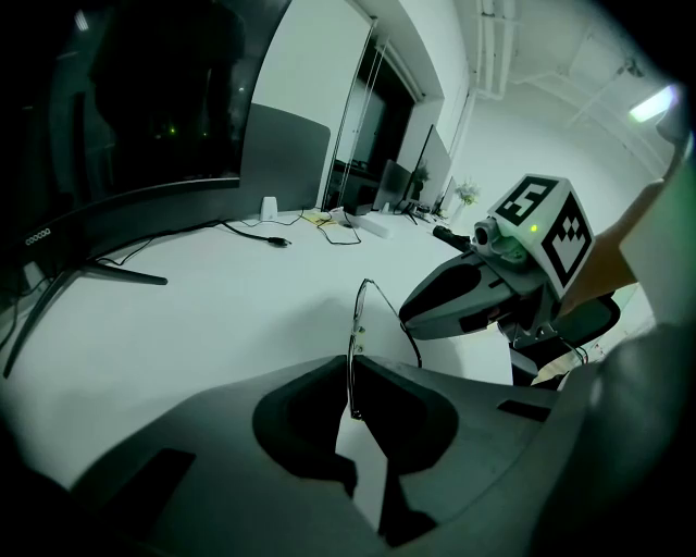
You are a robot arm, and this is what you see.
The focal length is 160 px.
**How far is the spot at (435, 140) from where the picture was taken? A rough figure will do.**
Roughly 0.61 m.

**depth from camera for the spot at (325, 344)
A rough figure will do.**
It's roughly 0.17 m from the lens.

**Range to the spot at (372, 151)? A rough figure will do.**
About 1.18 m.

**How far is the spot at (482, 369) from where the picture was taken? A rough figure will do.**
0.18 m.

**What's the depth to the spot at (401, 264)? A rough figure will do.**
About 0.37 m.

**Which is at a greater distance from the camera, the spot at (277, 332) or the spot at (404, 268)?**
The spot at (404, 268) is farther.

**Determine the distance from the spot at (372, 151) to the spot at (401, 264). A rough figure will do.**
They're about 1.32 m apart.

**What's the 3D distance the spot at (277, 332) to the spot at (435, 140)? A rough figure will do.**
I'd say 0.99 m.

